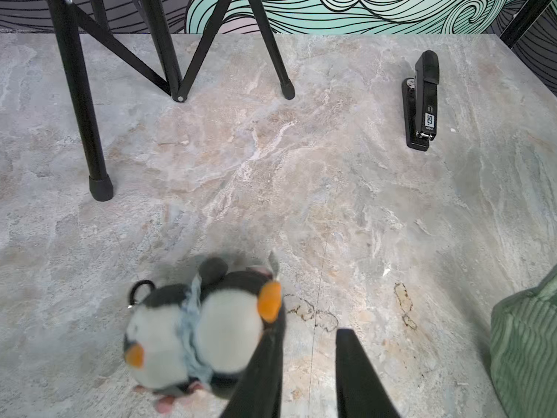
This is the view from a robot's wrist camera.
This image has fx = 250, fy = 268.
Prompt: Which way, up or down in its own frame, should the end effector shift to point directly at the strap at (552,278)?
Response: down

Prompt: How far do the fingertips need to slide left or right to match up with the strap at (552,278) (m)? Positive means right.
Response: +0.183

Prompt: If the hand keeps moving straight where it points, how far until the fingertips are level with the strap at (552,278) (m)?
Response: 0.078

